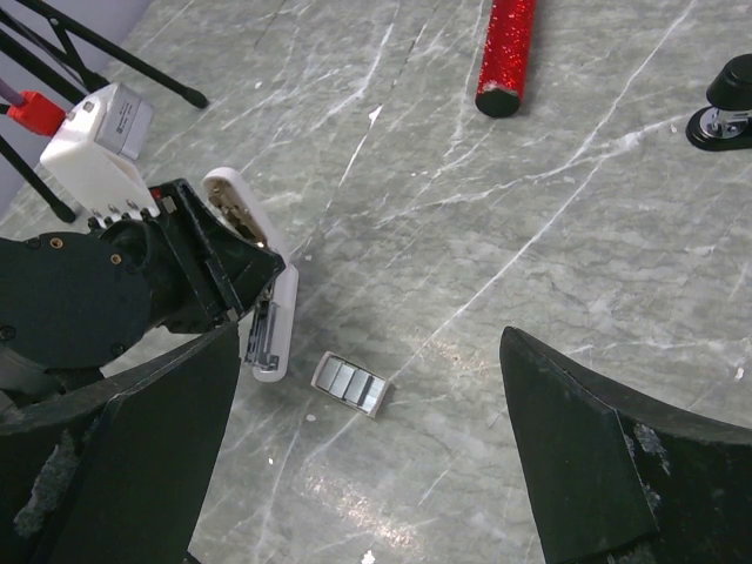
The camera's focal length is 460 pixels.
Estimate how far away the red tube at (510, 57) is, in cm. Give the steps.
Actual size ~ 3.7 cm
Endpoints: (484, 54), (527, 60)
Size in pixels = sqrt((527 - 484)**2 + (60 - 54)**2) = 43 px
Distance from the camera = focal length * actual size / size in pixels = 460 * 3.7 / 43 = 39.6 cm
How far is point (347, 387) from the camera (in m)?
0.352
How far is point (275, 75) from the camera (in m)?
0.544
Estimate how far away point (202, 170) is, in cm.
52.5
